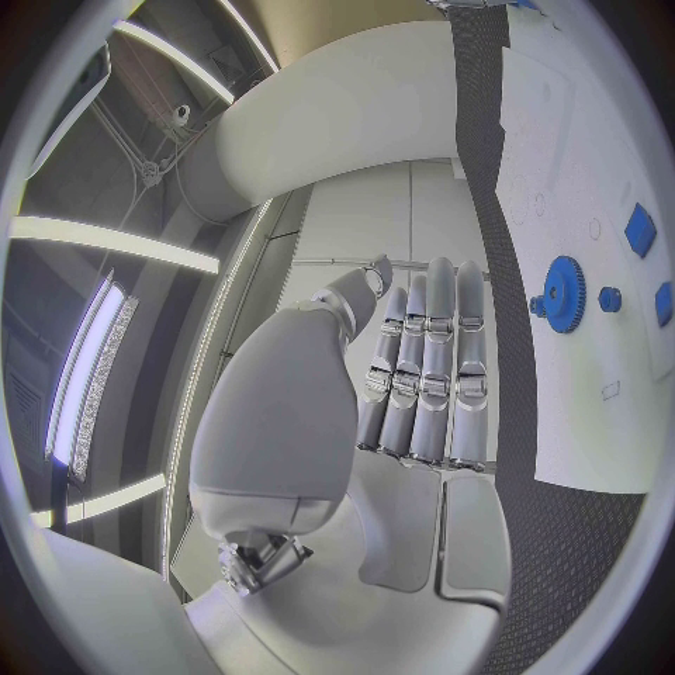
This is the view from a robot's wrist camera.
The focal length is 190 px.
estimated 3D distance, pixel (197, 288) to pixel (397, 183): 1.86 m
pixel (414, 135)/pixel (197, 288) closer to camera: pixel (414, 135)
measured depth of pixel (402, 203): 1.25 m
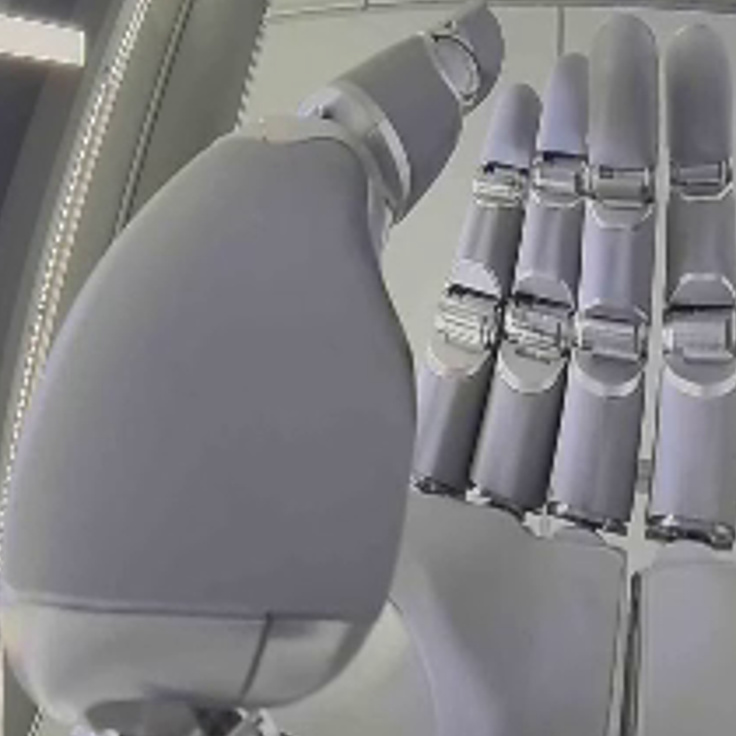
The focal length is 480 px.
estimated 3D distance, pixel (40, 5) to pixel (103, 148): 0.57 m
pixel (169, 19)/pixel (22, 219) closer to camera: pixel (22, 219)
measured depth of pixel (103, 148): 1.50 m
